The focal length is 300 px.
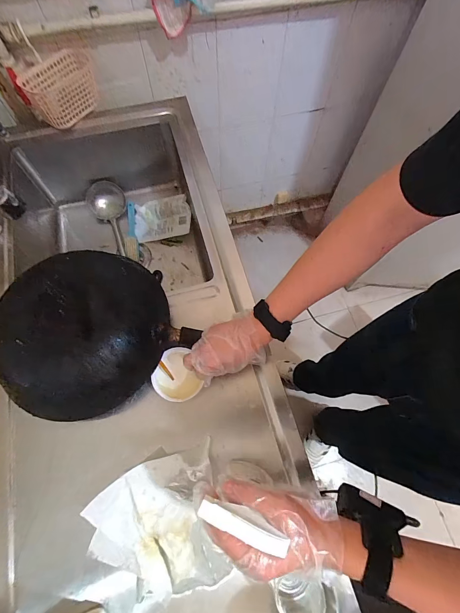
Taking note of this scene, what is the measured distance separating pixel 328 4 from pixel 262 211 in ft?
2.377

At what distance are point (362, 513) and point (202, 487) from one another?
0.181 metres

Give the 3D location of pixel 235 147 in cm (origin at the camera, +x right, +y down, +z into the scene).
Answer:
(2.1, -61.1, 114.3)

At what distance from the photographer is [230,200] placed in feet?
4.491

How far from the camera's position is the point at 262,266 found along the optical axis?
164.7cm

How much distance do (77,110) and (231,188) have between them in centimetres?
67.7

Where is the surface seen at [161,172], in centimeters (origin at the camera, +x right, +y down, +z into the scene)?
(-22.4, -43.9, 97.5)

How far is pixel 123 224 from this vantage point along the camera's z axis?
36.64 inches

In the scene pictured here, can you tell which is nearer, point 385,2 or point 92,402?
point 92,402

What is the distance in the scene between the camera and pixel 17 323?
473 mm

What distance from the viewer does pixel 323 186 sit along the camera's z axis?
1398 mm

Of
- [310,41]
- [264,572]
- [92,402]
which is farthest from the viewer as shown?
[310,41]

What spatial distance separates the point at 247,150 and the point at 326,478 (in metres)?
1.315

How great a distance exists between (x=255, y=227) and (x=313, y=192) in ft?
1.065

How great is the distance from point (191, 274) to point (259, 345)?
484mm

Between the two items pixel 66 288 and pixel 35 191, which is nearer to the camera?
pixel 66 288

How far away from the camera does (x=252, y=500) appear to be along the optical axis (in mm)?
305

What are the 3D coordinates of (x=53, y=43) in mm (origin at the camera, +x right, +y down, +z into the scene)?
(-419, -625, 707)

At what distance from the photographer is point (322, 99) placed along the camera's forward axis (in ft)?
3.396

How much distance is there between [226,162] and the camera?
1193 millimetres

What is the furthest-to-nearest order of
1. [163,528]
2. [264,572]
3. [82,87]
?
[82,87] → [163,528] → [264,572]

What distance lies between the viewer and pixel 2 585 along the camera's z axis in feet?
1.413
